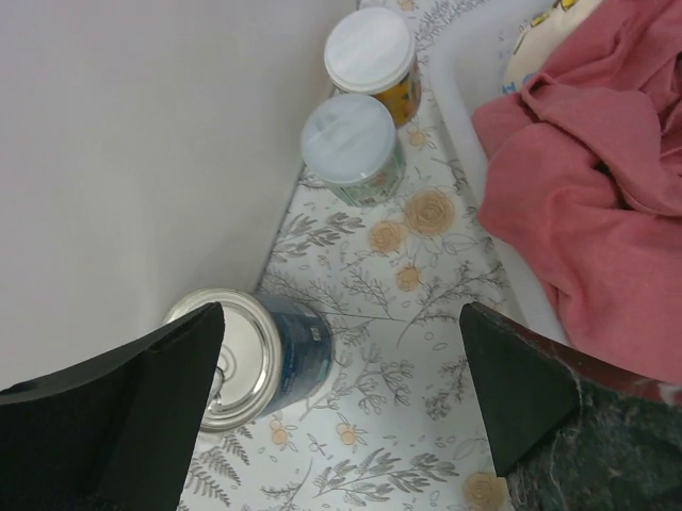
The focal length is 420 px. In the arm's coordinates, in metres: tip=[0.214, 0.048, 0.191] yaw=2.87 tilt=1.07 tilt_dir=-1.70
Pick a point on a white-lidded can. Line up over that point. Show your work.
White-lidded can: pixel (352, 149)
Going straight down, the gripper lands at: (406, 324)
Gap right in the picture: about -0.027 m
Gap up in the picture: about 0.120 m
Picture right, in the arm's axes = (cos(yaw), sin(yaw)) = (cos(2.87), sin(2.87)) = (-0.963, 0.268)
Picture up, in the arm's axes = (-sin(yaw), cos(yaw)) = (-0.268, -0.963)
Move = gap right * picture right + gap up * picture up = -0.027 * (-0.963, 0.268) + 0.120 * (-0.268, -0.963) = (-0.006, -0.123) m
New position = tip + move = (0.214, 0.048) + (-0.006, -0.123) = (0.208, -0.075) m
Length of the move = sqrt((-0.006)^2 + (-0.123)^2) = 0.123 m
Lined up already (within 0.02 m)? 0.123 >= 0.02, so no
